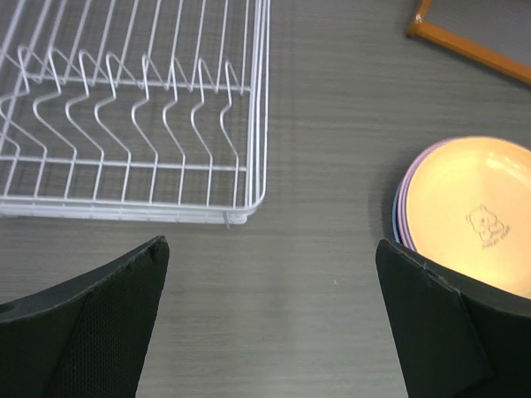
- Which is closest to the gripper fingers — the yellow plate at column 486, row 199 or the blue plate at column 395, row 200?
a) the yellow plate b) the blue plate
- b)
